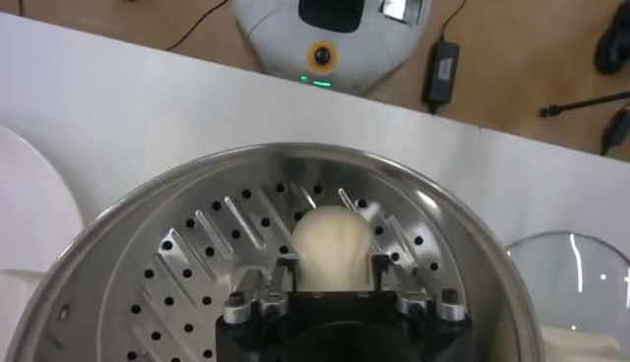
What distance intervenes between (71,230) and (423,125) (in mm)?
420

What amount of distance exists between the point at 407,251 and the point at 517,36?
1.28 metres

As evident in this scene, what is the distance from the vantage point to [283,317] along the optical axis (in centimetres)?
14.7

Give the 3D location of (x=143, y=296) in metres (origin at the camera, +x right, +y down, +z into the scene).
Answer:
(-0.127, 0.080, 0.234)

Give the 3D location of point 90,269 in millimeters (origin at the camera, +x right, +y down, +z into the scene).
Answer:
(-132, 47, 186)

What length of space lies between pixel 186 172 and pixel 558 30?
5.001ft

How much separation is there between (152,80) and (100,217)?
25.2 cm

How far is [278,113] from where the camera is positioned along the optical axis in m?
0.38

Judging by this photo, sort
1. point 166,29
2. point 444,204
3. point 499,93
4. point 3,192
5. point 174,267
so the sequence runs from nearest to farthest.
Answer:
point 444,204, point 174,267, point 3,192, point 166,29, point 499,93

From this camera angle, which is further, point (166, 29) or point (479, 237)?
point (166, 29)

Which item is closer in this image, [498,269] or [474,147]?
[498,269]

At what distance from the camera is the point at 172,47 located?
1052 mm

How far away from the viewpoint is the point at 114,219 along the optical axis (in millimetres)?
166

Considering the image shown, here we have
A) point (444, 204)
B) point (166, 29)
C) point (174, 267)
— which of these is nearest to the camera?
point (444, 204)

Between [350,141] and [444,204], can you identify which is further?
[350,141]

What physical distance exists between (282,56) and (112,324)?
2.606ft

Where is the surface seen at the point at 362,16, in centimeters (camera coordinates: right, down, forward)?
(12.1, -45.7, 86.3)

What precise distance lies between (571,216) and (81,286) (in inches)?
21.22

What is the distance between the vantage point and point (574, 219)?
0.43 metres

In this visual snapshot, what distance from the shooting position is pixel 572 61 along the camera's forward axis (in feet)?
3.97

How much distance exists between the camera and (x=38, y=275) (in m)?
0.19

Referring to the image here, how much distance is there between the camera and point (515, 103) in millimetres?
1191

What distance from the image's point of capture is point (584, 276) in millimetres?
435
